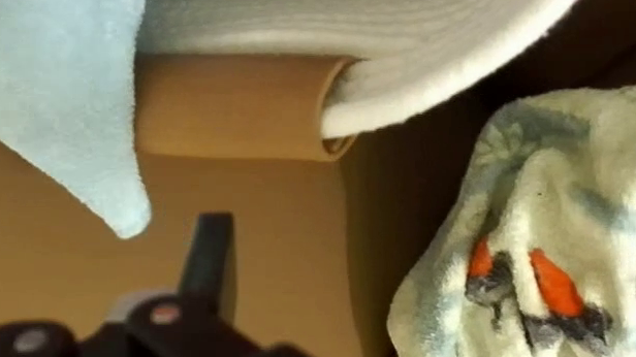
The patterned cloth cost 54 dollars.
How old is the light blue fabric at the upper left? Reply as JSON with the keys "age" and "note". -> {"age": null, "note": "The photo can't show how old the fabric is."}
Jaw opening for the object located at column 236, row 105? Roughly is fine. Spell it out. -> thirty-four millimetres
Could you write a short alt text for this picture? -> A close-up of a brown tube with white material, a pale blue fabric and a patterned cloth, with part of a black gripper below.
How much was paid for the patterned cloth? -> The patterned cloth cost 54 dollars.
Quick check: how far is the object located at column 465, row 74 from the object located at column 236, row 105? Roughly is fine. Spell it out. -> seventy-one millimetres
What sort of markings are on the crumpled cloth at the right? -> It has bright orange patches next to dark grey ones, along with softer grey-blue shapes on a pale background.
